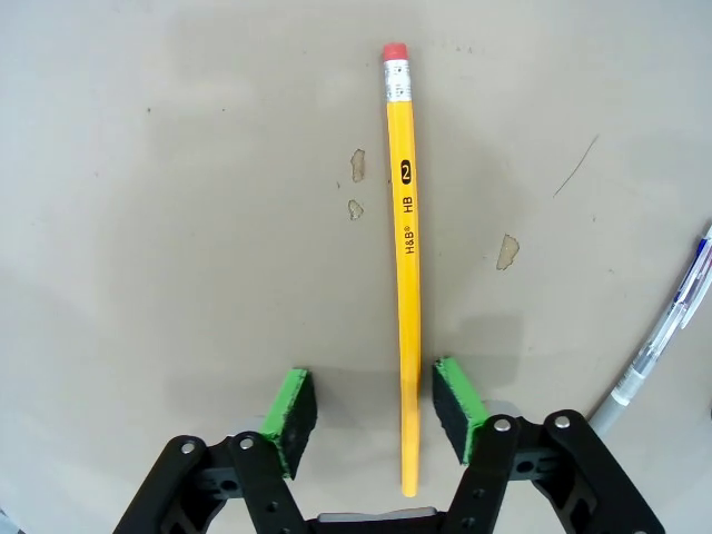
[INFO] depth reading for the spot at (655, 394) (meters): 0.16
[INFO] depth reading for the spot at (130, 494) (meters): 0.19
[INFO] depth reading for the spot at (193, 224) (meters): 0.13
